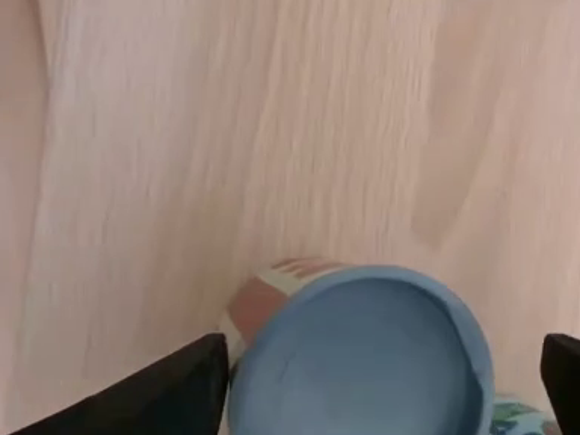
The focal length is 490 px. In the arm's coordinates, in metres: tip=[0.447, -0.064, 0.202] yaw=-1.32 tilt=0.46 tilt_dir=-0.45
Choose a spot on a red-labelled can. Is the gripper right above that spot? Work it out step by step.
Red-labelled can: pixel (358, 393)
Going straight down, the gripper lands at: (379, 343)
Gap right in the image ≈ -0.004 m
Gap up in the image ≈ -0.011 m
Image right, in the arm's axes = (cos(yaw), sin(yaw)) = (cos(-1.32), sin(-1.32)) = (0.248, -0.969)
Image up, in the arm's axes = (-sin(yaw), cos(yaw)) = (0.969, 0.248)
Move = gap right · image right + gap up · image up = -0.004 · (0.248, -0.969) + (-0.011) · (0.969, 0.248) = (-0.012, 0.001) m
New position = tip + move = (0.447, -0.064) + (-0.012, 0.001) = (0.435, -0.063) m
Length of the move = √((-0.012)² + 0.001²) = 0.012 m
Lined up (within 0.02 m)? 0.012 < 0.02, so yes
